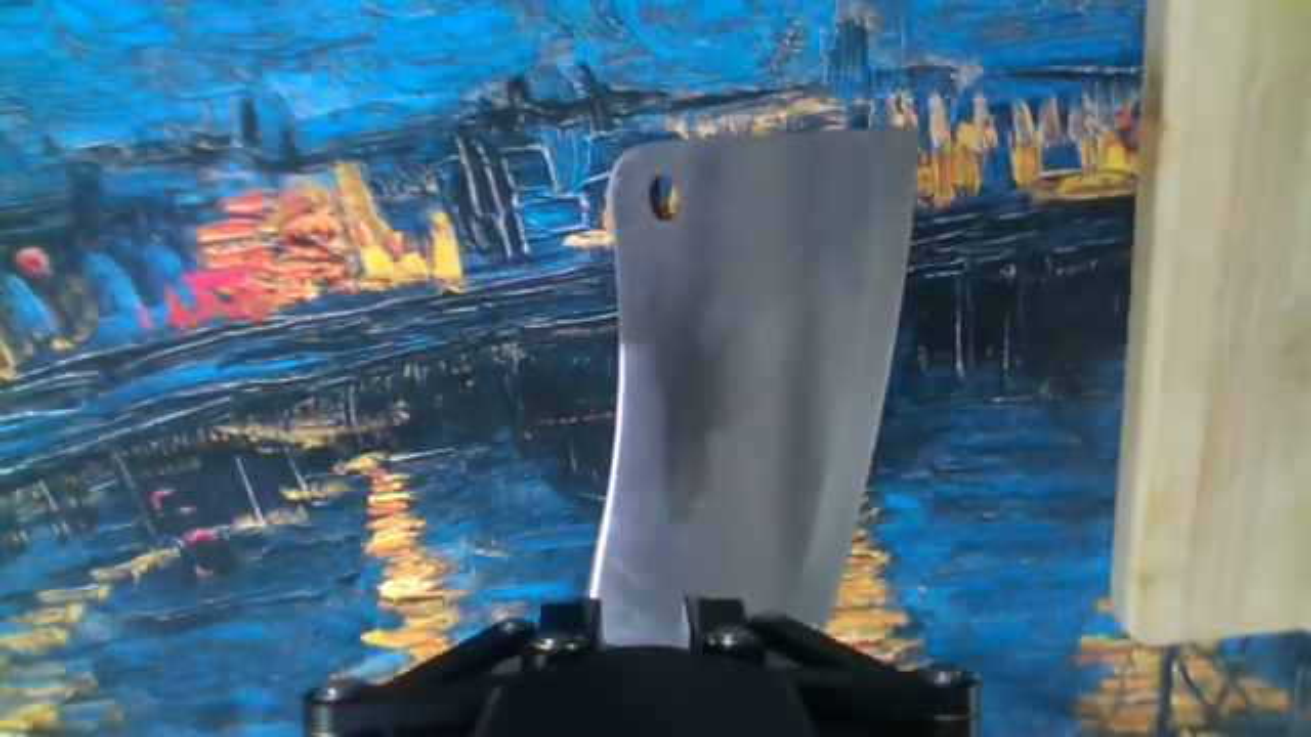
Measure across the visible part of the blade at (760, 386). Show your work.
Real size ~ 8.1 cm
Edge pixels: (619, 379), (883, 393)
Size in the image = sqrt((883 - 619)**2 + (393 - 379)**2) = 264 px
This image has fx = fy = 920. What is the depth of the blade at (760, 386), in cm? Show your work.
Depth = focal length * real size / size in the image = 920 * 8.1 / 264 = 28.2 cm
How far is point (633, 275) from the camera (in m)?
0.263
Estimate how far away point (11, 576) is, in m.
0.288
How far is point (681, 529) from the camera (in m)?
0.295
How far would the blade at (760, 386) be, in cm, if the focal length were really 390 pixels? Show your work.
Depth = focal length * real size / size in the image = 390 * 8.1 / 264 = 12.0 cm
